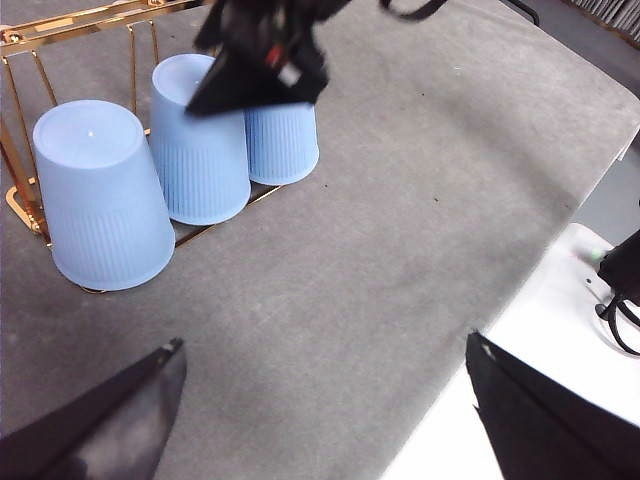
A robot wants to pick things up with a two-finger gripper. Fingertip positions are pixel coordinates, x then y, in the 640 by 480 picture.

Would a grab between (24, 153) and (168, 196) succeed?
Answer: Yes

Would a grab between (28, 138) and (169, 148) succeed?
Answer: Yes

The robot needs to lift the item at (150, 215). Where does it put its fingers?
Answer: [[17, 191], [174, 173]]

